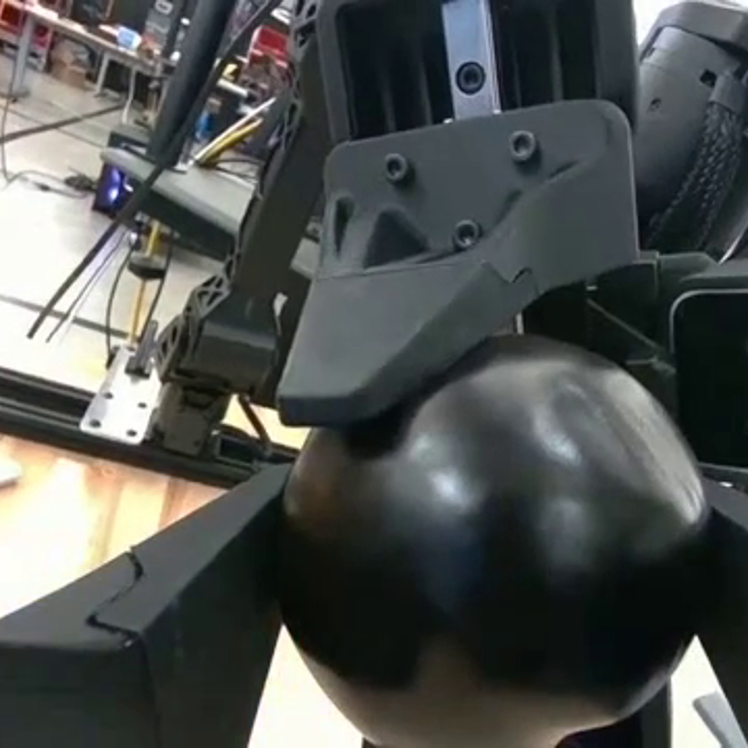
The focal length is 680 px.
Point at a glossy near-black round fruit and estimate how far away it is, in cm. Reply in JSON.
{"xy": [495, 512], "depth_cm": 7.4}
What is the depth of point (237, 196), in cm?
94.3
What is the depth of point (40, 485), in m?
0.503
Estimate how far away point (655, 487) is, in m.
0.078
